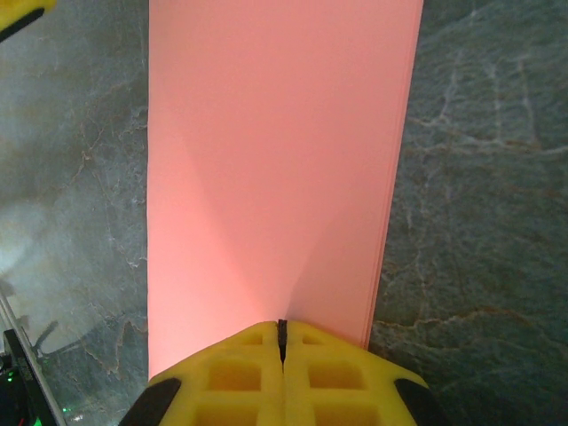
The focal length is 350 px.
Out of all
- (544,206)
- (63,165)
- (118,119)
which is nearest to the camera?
(544,206)

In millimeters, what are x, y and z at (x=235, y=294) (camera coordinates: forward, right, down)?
(109, -16, 26)

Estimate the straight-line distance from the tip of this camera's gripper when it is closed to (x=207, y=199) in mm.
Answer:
51

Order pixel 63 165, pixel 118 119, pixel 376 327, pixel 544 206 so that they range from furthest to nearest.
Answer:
1. pixel 63 165
2. pixel 118 119
3. pixel 376 327
4. pixel 544 206

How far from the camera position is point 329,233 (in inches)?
3.20

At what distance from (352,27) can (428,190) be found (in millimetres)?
37

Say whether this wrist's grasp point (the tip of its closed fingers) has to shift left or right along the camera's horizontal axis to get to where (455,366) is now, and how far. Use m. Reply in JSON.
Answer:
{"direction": "right", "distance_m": 0.032}

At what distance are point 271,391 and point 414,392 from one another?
25 mm

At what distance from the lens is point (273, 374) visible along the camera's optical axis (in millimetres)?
66

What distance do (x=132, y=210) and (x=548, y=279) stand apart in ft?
0.497

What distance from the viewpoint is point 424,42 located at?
0.206ft

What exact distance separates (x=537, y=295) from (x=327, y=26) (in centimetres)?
6.6

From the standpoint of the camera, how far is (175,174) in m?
0.127

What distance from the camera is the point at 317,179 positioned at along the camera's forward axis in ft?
0.269

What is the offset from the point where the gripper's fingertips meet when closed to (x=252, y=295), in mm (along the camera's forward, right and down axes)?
(9, -11, -10)

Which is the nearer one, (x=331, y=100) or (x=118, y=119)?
(x=331, y=100)

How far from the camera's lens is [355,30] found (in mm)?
71

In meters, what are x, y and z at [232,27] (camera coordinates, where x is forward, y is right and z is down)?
(0.097, -0.015, -0.051)

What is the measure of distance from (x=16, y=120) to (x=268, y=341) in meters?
0.341

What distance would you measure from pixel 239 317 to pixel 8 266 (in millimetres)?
460

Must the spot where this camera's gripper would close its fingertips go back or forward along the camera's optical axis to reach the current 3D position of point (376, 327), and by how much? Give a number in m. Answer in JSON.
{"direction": "back", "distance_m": 0.017}

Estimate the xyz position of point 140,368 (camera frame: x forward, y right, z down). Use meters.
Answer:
(0.170, -0.073, 0.079)

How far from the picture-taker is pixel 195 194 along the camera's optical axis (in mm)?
119

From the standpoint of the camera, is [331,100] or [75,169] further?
[75,169]

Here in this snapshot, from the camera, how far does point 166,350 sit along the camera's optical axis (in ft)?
0.484

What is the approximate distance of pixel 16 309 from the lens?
41.9cm

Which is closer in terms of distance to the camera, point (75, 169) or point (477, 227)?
point (477, 227)
